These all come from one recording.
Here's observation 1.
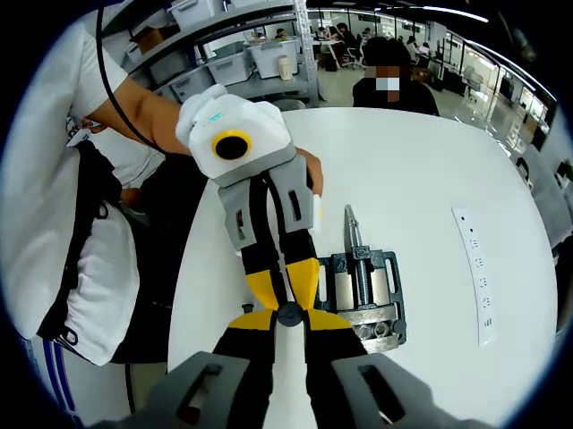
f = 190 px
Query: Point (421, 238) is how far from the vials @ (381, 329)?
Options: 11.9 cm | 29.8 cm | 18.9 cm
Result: 18.9 cm
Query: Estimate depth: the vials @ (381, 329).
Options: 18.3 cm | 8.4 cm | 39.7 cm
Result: 18.3 cm
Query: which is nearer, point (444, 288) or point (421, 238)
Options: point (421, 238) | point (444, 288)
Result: point (444, 288)
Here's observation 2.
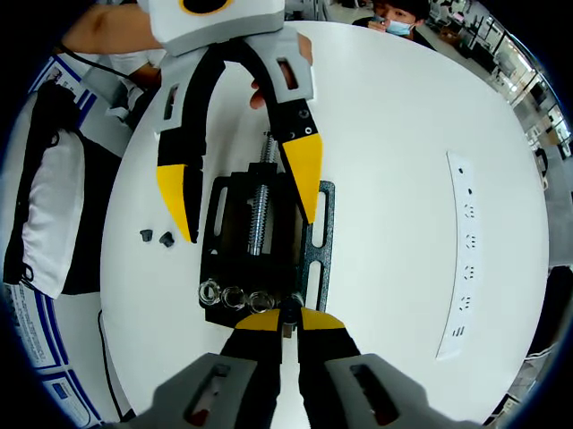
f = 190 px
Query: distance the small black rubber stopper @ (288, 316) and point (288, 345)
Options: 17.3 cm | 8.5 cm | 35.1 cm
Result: 8.5 cm
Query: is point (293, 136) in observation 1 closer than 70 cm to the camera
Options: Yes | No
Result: Yes
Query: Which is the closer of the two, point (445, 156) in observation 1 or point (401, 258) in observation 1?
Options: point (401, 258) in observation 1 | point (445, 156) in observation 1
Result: point (401, 258) in observation 1
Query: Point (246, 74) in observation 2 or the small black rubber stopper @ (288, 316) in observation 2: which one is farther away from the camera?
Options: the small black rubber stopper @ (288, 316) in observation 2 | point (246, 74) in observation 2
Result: point (246, 74) in observation 2
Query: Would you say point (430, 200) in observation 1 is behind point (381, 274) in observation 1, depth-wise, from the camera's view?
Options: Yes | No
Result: Yes
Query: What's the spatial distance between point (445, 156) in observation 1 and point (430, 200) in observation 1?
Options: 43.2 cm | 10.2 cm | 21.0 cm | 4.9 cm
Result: 21.0 cm
